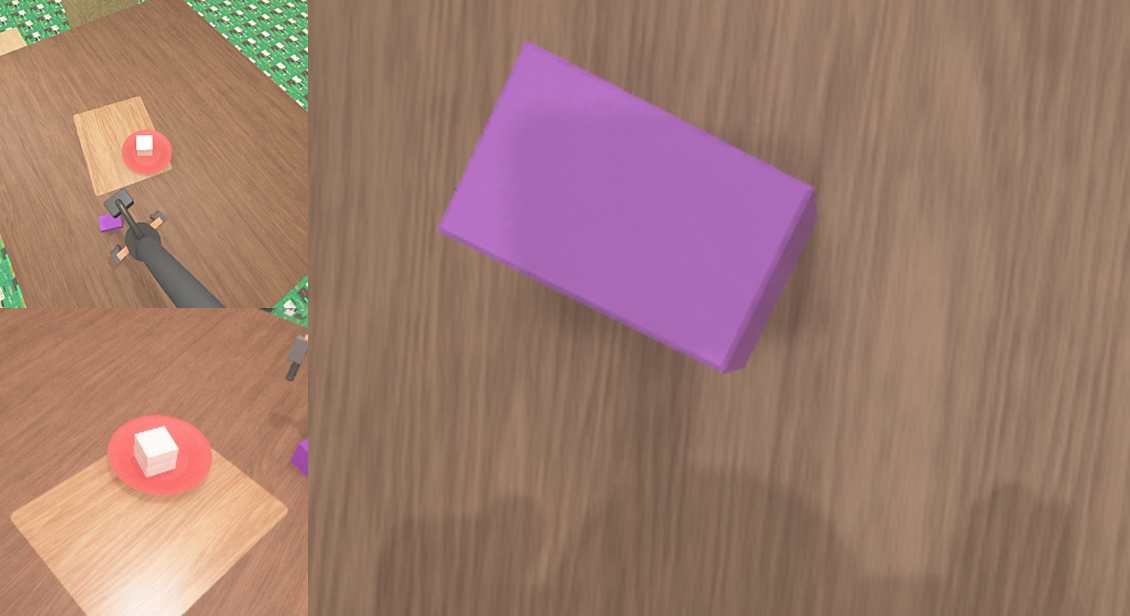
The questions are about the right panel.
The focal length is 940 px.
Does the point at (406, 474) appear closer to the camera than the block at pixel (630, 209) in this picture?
nope
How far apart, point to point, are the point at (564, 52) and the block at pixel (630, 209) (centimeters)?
6.9
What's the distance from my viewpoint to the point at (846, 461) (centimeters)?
23.1
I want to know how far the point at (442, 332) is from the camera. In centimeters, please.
24.5
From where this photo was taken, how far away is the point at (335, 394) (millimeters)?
247
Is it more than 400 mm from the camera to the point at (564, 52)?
nope
